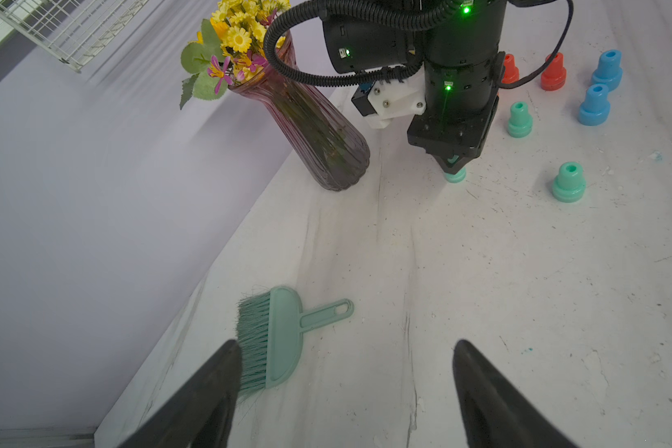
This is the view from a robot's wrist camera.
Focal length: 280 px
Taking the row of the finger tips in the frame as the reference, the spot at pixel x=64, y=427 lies below it.
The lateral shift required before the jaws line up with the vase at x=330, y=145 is 0.029 m left.
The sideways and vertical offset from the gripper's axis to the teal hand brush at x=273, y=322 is 0.108 m left and 0.231 m down.
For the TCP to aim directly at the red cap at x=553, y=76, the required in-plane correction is 0.253 m right and 0.062 m up.
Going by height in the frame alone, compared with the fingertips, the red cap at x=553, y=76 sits higher.
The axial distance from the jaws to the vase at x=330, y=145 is 0.327 m.
